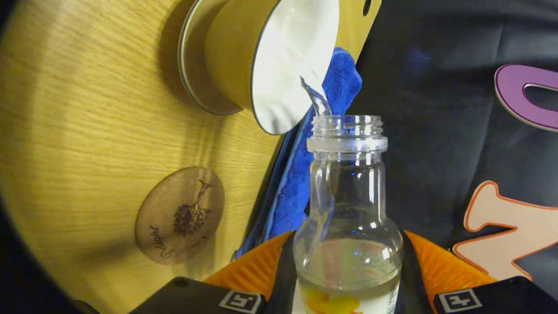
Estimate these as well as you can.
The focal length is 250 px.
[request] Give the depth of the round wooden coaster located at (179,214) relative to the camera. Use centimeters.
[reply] I'd estimate 19.2 cm.
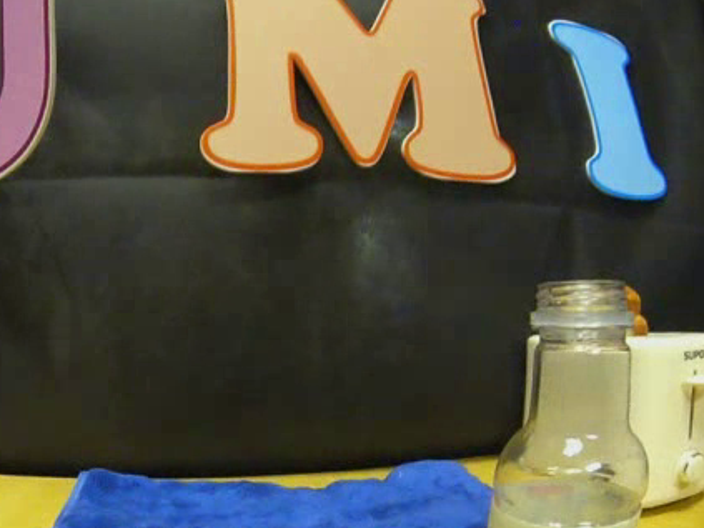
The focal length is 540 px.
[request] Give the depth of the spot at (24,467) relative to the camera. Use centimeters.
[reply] I'd estimate 42.7 cm.
